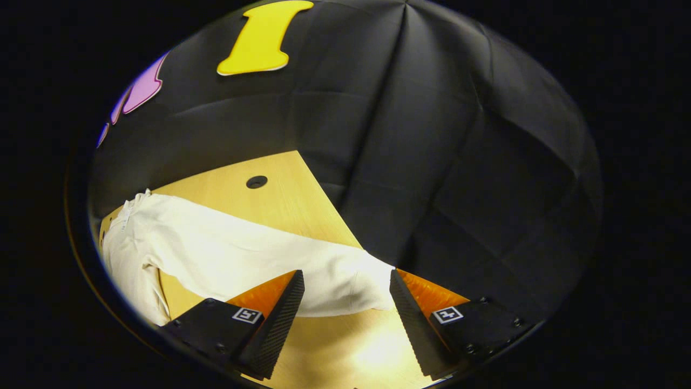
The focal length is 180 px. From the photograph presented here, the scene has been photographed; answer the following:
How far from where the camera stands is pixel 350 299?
0.626ft

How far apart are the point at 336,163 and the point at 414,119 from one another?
1.074 feet

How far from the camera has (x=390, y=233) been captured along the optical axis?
0.669 metres

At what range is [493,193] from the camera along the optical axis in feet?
1.130

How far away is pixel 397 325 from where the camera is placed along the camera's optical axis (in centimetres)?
16.2

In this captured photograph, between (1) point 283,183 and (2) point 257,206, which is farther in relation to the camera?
(1) point 283,183

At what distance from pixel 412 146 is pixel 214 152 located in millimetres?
597

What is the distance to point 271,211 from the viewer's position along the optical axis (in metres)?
0.309

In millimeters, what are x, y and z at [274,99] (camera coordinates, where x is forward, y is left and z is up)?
(368, 194, 306)

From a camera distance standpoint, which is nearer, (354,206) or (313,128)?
(313,128)

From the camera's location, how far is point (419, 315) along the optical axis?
70 millimetres

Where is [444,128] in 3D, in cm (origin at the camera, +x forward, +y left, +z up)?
(40.9, -28.4, 23.3)

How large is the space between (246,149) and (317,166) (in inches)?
10.19

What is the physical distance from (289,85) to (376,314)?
0.579 m

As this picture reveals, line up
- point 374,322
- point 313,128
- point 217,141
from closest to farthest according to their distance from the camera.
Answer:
point 374,322, point 217,141, point 313,128

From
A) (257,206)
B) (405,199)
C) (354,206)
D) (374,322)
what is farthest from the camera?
(354,206)

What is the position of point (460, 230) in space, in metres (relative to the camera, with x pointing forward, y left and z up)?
(0.445, -0.351, -0.109)

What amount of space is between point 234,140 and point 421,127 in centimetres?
54.8

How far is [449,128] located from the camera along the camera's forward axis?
1.314ft

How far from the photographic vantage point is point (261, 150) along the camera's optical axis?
0.478 m

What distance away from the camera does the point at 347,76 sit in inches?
15.99

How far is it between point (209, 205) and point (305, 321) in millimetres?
328

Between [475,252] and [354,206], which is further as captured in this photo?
[354,206]
